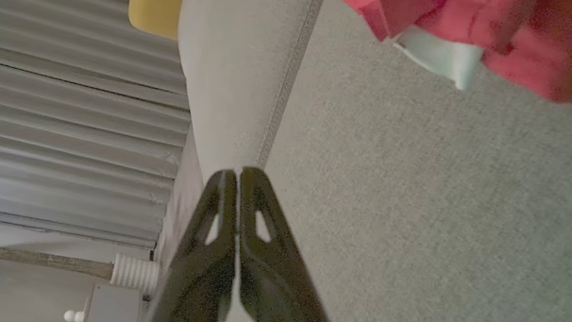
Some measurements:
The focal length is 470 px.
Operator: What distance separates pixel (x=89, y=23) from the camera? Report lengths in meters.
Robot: 3.390 m
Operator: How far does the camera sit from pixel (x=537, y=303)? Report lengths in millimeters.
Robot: 152 mm
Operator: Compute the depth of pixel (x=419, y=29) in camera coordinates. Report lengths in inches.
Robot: 6.3 in
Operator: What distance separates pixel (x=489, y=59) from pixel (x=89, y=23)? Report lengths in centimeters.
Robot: 374.0 cm
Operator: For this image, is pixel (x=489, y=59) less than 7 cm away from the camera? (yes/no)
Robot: no
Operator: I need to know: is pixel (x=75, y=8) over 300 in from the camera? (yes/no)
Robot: no
